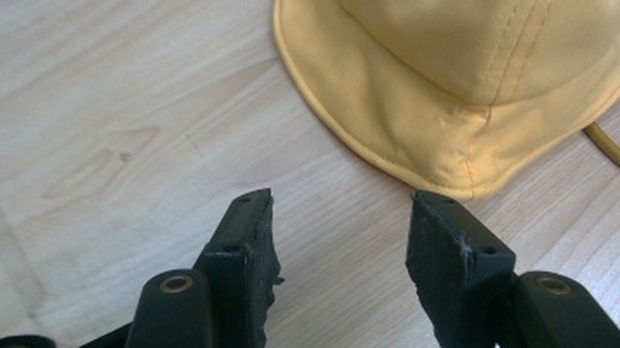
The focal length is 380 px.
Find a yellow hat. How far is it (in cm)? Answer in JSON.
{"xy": [452, 84], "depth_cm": 13.8}
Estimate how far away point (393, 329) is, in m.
0.158
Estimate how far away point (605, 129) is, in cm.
18.9
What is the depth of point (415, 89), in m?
0.153
